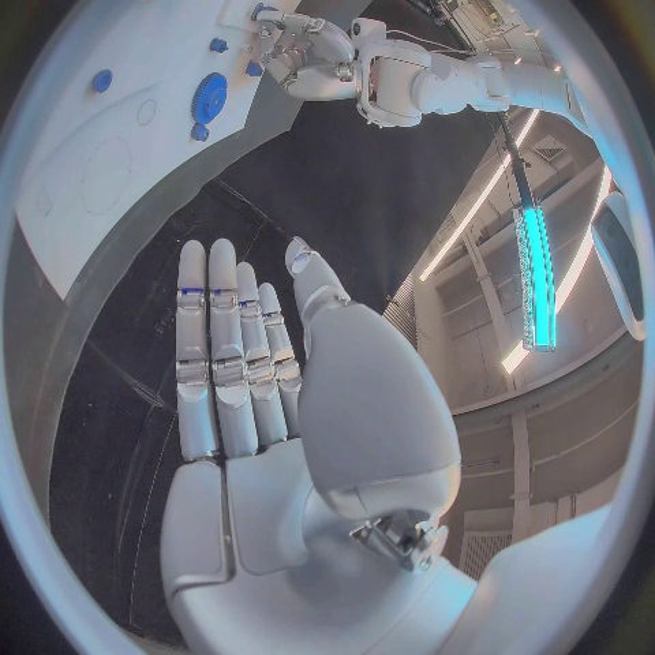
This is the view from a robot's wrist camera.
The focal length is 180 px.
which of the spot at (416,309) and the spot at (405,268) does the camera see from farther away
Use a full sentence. Of the pair the spot at (416,309) and the spot at (405,268), the one farther out is the spot at (416,309).
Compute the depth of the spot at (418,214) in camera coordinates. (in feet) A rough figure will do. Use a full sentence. The range from the camera to the spot at (418,214) is 3 feet.
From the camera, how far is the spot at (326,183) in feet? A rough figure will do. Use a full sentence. Looking through the camera, the spot at (326,183) is about 3 feet away.
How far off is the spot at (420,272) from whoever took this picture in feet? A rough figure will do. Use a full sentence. The distance between the lens and the spot at (420,272) is 8 feet.
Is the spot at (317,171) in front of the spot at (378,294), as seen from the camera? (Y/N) Y
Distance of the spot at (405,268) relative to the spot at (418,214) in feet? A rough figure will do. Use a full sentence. The estimated distance from the spot at (405,268) to the spot at (418,214) is 1 foot.
